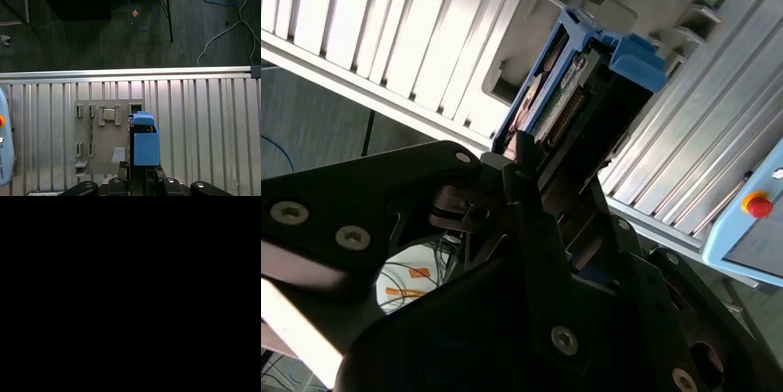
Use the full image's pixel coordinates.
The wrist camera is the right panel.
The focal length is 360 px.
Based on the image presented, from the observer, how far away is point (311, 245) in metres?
0.07

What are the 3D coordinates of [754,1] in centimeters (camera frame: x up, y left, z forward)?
(22.1, -26.4, 39.9)

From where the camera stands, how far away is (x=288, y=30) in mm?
436

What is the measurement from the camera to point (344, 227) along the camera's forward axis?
7.3cm

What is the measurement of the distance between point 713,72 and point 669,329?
455mm

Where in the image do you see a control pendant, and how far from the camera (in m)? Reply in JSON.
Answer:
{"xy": [777, 215], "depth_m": 0.507}

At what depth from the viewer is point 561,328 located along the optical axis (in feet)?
0.23

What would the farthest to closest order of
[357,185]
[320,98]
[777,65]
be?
[320,98], [777,65], [357,185]

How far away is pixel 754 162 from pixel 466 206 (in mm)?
530

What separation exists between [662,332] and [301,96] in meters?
1.58

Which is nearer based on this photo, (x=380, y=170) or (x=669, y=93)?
(x=380, y=170)

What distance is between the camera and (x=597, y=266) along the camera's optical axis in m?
0.12

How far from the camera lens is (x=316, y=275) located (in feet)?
0.22

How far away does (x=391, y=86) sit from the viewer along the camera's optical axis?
46.7 centimetres

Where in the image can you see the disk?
[584,85]

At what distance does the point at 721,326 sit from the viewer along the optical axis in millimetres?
98

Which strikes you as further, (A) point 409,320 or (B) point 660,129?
(B) point 660,129

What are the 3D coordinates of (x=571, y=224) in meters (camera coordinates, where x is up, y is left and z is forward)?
(-0.011, -0.019, 0.136)

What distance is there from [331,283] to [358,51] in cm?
46.3
